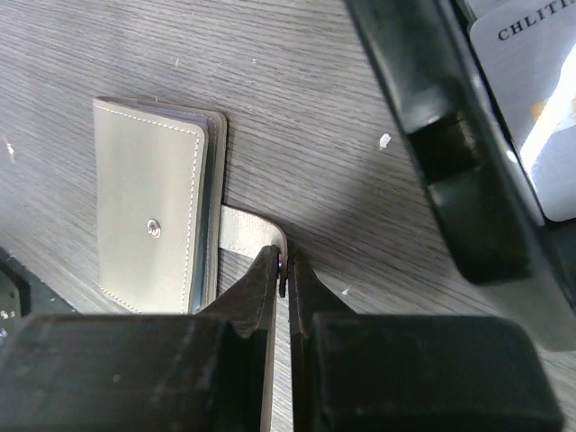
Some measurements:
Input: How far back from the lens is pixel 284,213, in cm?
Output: About 14.9 centimetres
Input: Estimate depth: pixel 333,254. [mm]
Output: About 142 millimetres
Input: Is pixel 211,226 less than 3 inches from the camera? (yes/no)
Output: No
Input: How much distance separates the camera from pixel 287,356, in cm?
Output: About 16.7 centimetres
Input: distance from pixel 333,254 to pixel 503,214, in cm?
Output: About 6.2 centimetres
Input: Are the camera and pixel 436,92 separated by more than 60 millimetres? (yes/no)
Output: Yes
